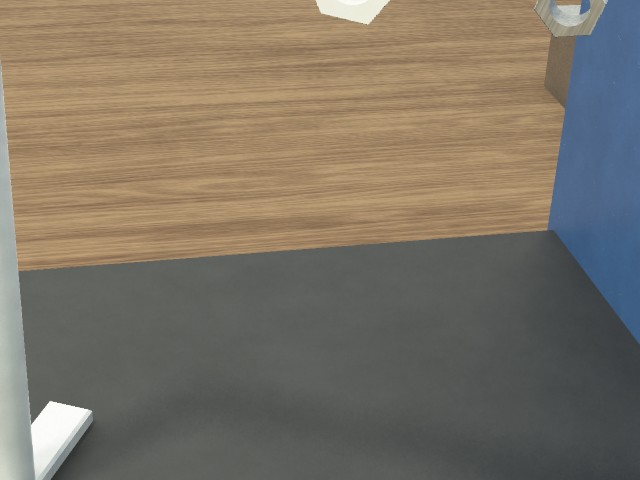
Along the camera's viewing axis, the spot at <380, 30> is 3877 mm out.
The z-distance from the camera to the spot at <445, 279> is 1027 mm.
The photo places the spot at <553, 26> at a depth of 545 mm.
The spot at <182, 119> is at a depth of 3289 mm.
Going straight from the spot at <380, 30> to the spot at <553, 26> covers 3375 mm.
The distance from the camera to the spot at <20, 381> is 739 mm.
